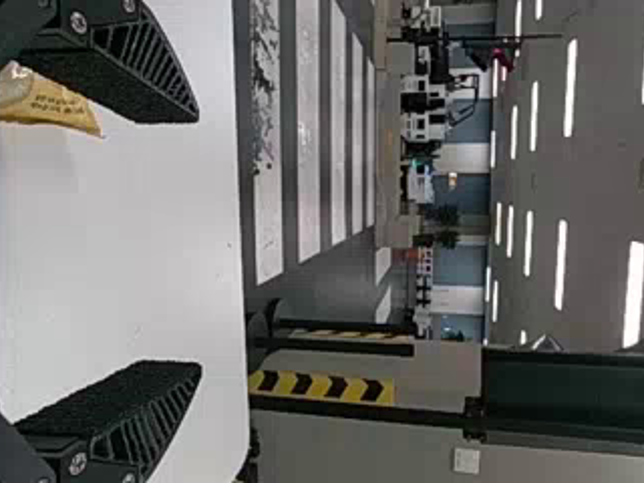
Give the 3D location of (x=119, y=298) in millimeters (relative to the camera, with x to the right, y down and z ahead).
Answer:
(-176, 50, 397)

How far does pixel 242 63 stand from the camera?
2260mm

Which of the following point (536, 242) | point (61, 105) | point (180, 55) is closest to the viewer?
point (61, 105)

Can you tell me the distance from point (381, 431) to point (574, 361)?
47.15 inches

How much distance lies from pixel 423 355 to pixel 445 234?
9.45 m

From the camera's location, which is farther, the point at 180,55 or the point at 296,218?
the point at 296,218

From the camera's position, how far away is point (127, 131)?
0.40 m

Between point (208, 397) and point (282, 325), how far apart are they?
2.25m

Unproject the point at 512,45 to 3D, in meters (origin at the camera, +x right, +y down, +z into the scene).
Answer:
(2.596, -2.685, 5.726)

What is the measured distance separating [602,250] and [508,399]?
3.80 m

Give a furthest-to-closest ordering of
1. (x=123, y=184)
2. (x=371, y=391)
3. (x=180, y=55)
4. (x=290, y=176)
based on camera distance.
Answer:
(x=290, y=176), (x=371, y=391), (x=180, y=55), (x=123, y=184)

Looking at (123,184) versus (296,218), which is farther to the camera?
(296,218)

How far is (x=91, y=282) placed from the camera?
36.5cm

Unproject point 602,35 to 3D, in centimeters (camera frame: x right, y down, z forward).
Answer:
(305.7, -225.5, 447.3)

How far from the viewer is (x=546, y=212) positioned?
6856 millimetres

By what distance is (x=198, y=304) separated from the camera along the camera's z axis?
518 mm

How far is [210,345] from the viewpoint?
54.7cm

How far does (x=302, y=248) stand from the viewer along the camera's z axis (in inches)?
129.11

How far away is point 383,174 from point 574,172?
277.2 cm

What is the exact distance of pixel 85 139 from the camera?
1.170 ft

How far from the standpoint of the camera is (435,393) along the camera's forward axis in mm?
2191

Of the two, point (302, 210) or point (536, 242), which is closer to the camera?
point (302, 210)

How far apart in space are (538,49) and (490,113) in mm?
3731
